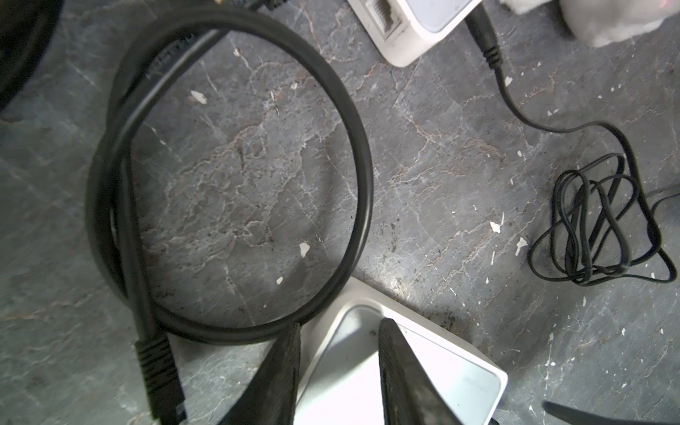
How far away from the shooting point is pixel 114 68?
80mm

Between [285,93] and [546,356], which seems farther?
[546,356]

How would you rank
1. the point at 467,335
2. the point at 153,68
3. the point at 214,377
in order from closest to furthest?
the point at 153,68
the point at 214,377
the point at 467,335

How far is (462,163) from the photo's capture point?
0.127m

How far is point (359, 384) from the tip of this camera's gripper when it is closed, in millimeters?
19

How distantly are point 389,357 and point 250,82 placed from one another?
0.106 meters

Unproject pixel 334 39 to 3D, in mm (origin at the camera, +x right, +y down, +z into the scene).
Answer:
(-2, -64, 101)

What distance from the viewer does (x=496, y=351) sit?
0.487ft

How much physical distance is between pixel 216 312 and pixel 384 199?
0.086 m

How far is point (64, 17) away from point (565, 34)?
0.235 meters

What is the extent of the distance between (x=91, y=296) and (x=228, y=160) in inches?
2.59

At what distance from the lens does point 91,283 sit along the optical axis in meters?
0.084

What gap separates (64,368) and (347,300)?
0.103 meters

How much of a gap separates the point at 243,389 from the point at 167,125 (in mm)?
106

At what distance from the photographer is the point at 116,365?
0.089 meters

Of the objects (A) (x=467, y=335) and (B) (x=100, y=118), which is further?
(A) (x=467, y=335)

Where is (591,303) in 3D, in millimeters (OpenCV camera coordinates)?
(184, 70, 173)

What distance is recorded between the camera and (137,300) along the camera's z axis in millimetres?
79

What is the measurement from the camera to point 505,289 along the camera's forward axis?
0.146m

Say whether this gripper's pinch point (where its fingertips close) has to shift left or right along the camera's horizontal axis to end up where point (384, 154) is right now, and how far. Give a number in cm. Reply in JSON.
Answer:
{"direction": "right", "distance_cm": 2.3}

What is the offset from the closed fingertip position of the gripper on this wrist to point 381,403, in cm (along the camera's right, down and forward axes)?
(1.8, 2.7, 0.4)

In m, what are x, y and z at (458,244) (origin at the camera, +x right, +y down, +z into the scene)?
(0.066, 0.022, 0.132)

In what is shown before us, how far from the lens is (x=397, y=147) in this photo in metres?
0.115

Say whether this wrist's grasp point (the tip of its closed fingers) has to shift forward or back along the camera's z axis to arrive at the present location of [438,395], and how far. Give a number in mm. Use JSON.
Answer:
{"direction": "back", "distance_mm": 33}

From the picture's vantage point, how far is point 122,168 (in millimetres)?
77

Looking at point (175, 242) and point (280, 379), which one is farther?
point (175, 242)

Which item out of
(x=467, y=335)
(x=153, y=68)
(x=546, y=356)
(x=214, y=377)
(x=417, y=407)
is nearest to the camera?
(x=417, y=407)
